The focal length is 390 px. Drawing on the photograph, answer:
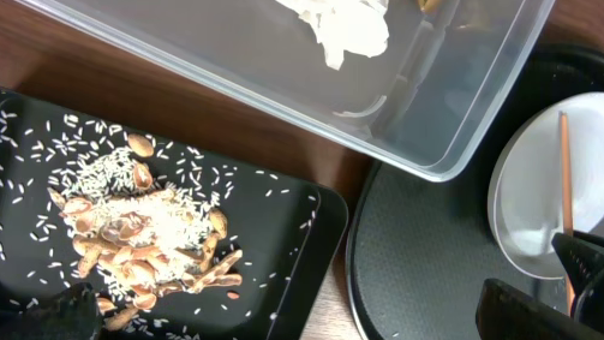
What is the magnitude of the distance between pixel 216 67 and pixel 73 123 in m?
0.110

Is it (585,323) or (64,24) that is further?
(585,323)

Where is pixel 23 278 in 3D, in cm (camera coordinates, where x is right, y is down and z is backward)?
(-21.3, 8.3, -29.0)

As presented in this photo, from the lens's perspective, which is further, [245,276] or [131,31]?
[245,276]

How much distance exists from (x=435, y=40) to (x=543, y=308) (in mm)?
282

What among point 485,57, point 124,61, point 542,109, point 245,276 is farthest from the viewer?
point 542,109

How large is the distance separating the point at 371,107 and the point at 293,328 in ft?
0.651

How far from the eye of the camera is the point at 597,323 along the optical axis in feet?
0.989

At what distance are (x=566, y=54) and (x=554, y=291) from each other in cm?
25.3

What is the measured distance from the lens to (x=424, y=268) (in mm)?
383

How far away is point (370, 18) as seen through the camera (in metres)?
0.262

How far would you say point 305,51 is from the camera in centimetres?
30.2

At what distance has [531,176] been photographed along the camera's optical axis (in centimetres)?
38.2

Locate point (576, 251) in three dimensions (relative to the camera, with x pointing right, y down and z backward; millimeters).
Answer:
(246, 73, -353)

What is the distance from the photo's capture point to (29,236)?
284 millimetres

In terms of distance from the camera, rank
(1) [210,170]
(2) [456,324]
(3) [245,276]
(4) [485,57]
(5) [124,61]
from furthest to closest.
(2) [456,324] → (3) [245,276] → (1) [210,170] → (5) [124,61] → (4) [485,57]

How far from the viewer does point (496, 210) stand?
1.242 ft

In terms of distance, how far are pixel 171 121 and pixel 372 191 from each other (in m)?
0.180

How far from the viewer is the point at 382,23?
263 millimetres

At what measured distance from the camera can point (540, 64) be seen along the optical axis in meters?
0.355

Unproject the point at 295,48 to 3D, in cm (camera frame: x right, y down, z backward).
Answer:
(-0.5, -9.4, -30.0)

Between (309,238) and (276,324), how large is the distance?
8.6 cm

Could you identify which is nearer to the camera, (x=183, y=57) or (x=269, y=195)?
(x=183, y=57)
